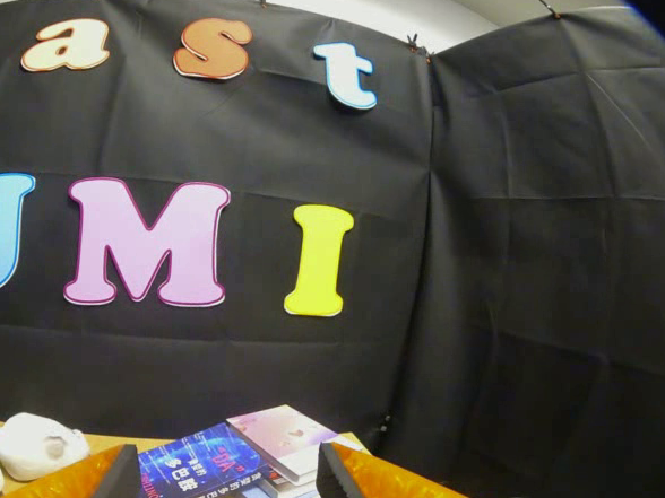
camera to point <241, 491> distance pls
Roughly is fine. Answer: Looks like 47cm.
Estimate the camera's range to point <208, 436>. Roughly is fine. Answer: I'd say 56cm.
Looking at this photo, what's the depth of point <400, 437>? Roughly is fine. Answer: Its depth is about 99cm.
